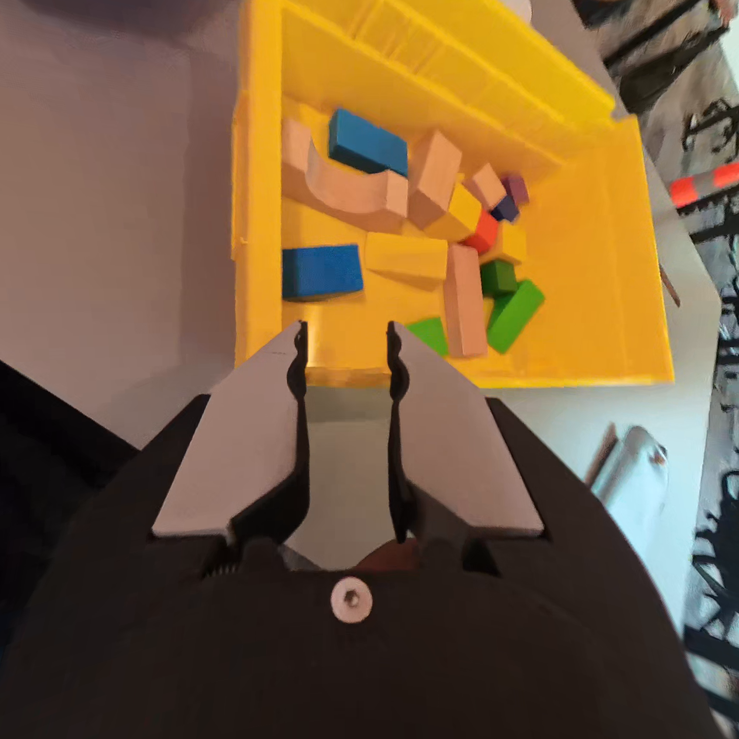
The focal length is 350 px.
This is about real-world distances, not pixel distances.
Prompt: How far off is the spot at pixel (418,229) from the spot at pixel (2,645)?
Response: 428 mm

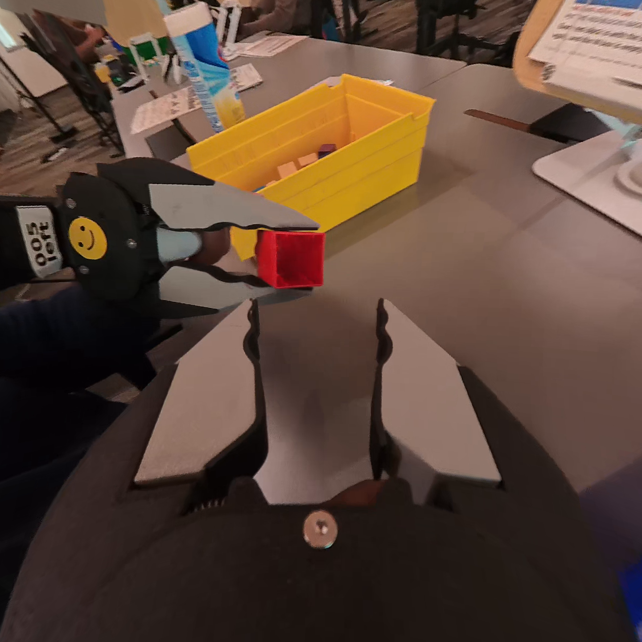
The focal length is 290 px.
Prompt: How far off is the spot at pixel (378,171) from the spot at pixel (44,49)?
Response: 4017 mm

